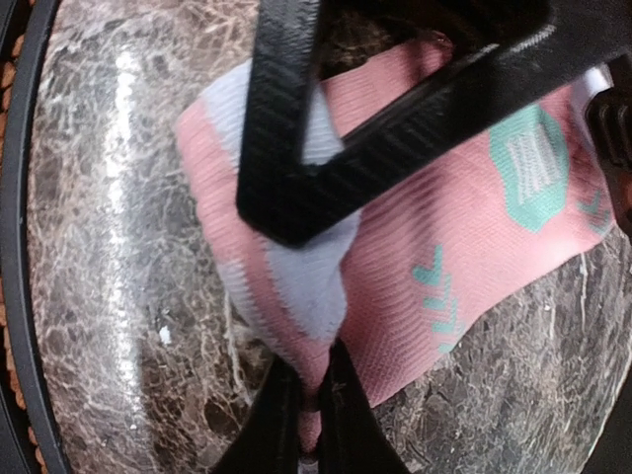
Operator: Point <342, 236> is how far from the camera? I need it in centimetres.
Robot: 6.8
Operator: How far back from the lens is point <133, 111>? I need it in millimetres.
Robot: 80
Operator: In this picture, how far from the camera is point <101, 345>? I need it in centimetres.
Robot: 8.1
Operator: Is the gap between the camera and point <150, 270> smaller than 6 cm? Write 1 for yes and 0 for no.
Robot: 0
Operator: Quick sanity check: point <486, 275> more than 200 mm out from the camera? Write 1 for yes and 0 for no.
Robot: 0
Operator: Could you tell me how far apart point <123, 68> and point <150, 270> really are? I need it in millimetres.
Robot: 58
